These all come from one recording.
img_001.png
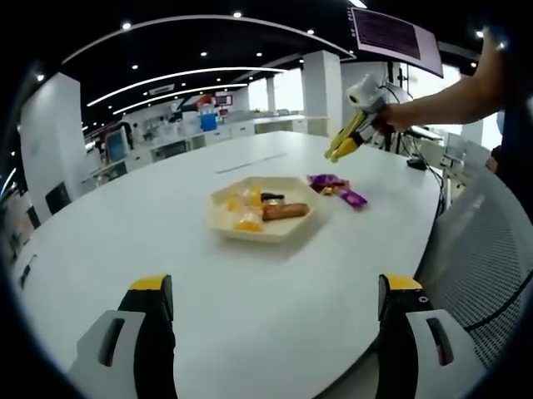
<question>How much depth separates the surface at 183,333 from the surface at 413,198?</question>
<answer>21.0 centimeters</answer>
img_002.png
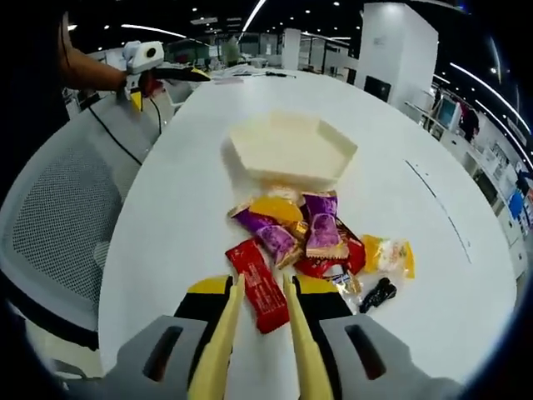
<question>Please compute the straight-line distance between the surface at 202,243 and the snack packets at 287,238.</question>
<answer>8.9 centimeters</answer>
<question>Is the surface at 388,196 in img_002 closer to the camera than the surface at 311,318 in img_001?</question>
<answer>no</answer>
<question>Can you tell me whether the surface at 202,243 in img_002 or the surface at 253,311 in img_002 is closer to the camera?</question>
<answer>the surface at 253,311 in img_002</answer>
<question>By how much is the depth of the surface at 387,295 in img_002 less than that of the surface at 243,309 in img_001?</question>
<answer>4.6 centimeters</answer>
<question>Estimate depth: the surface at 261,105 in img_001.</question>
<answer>580.5 centimeters</answer>
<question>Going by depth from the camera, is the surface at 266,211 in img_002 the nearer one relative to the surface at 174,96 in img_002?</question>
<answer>yes</answer>
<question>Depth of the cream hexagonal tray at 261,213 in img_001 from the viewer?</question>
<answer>30.9 centimeters</answer>
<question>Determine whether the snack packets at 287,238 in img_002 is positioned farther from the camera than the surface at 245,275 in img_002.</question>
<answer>yes</answer>
